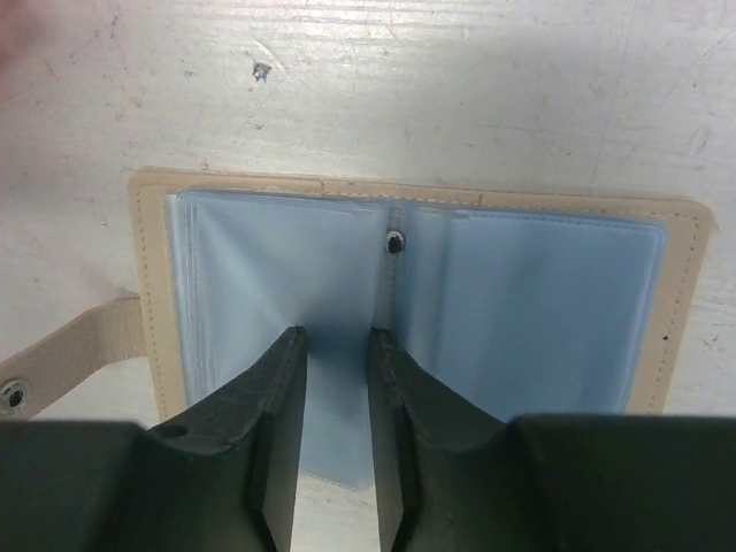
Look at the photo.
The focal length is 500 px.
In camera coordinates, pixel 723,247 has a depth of 13.5 centimetres.
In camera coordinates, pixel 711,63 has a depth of 12.0 centimetres.
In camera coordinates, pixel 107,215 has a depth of 15.2 centimetres.
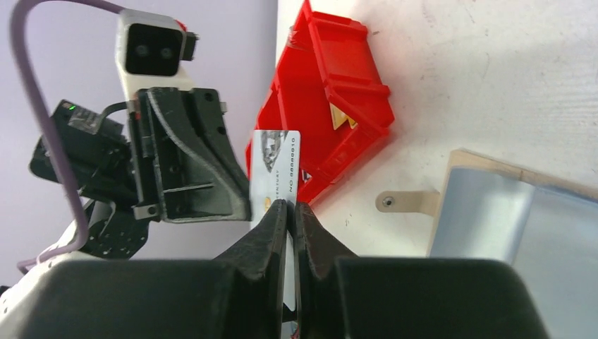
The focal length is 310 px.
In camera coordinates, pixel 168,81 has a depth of 25.0 centimetres.
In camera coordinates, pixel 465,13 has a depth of 24.0 centimetres.
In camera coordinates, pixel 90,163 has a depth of 26.6 centimetres.
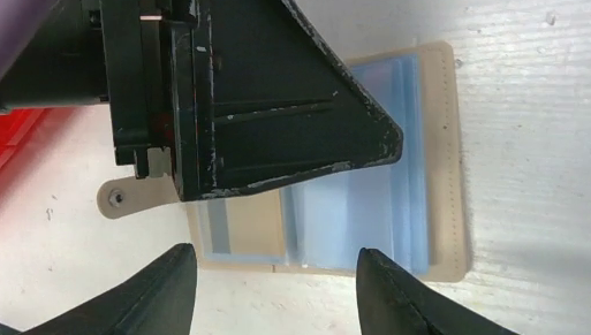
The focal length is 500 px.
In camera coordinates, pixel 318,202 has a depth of 24.6 centimetres.
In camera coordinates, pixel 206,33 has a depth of 13.2 centimetres.
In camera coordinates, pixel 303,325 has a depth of 26.8 centimetres.
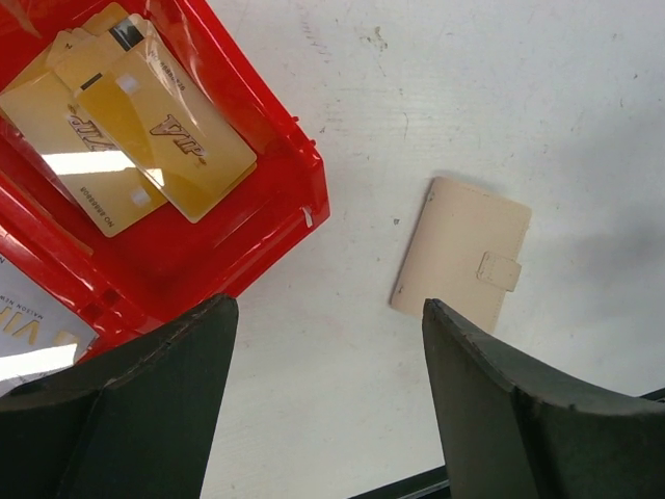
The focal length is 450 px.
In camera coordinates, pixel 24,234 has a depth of 18.1 centimetres.
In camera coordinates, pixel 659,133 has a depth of 43.6 centimetres.
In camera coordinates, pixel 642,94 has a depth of 41.8 centimetres.
